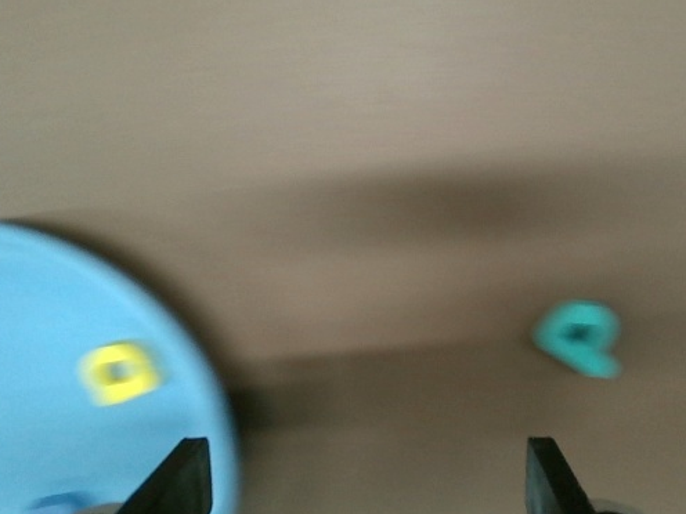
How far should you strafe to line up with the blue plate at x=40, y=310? Left 140 millimeters
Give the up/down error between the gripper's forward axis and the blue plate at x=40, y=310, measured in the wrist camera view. Up 31 millimeters
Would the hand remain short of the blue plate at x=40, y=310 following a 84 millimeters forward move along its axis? No
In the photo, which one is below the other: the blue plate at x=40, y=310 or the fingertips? The fingertips
